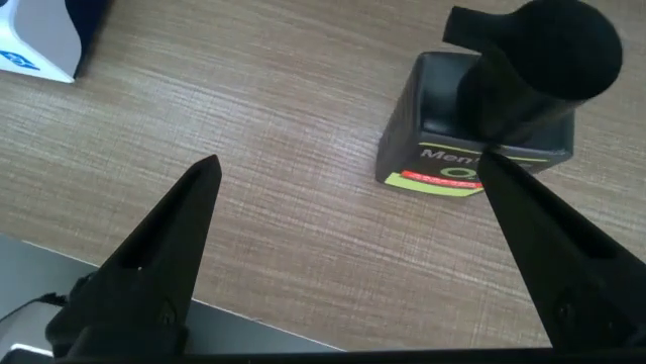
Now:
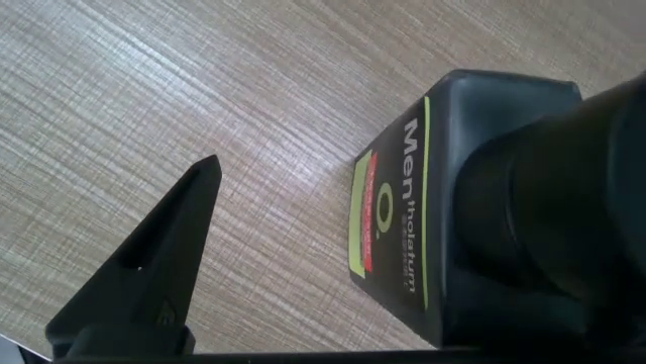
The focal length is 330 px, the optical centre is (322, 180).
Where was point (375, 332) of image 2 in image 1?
[424, 243]
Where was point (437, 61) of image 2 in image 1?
[416, 31]
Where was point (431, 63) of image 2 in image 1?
[412, 35]
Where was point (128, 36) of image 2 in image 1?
[198, 88]
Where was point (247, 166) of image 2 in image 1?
[297, 149]
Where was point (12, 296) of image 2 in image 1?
hidden
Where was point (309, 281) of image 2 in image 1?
[362, 217]
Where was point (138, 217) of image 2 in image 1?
[235, 202]
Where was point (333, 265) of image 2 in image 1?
[377, 201]
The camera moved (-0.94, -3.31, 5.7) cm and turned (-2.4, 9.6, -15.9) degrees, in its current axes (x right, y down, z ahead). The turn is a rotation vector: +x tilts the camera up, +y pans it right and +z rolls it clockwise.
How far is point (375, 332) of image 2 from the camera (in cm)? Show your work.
In image 1: (424, 243)
Lens distortion: small
Without the rotation = (424, 243) rotated by (2.4, -9.6, 15.9) degrees = (348, 244)
Parallax in y = 244 − 332 = -88 px
Pixels from centre = 244 − 180 = 64 px
Depth = (focal length × move down − pixels from centre × move ahead) ÷ parallax = (330 × (-3.31) − 64 × 5.7) ÷ (-88) = (-1092.3 − 364.8) ÷ (-88) = -1457.1 ÷ (-88) = 16.6 cm
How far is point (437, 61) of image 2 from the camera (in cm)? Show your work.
In image 1: (416, 31)
Lens distortion: small
Without the rotation = (416, 31) rotated by (2.4, -9.6, 15.9) degrees = (398, 44)
Parallax in x = 398 − 437 = -39 px
Pixels from centre = 398 − 322 = 76 px
Depth = (focal length × move right − pixels from centre × move ahead) ÷ parallax = (330 × (-0.94) − 76 × 5.7) ÷ (-39) = (-310.2 − 433.2) ÷ (-39) = -743.4 ÷ (-39) = 19.1 cm
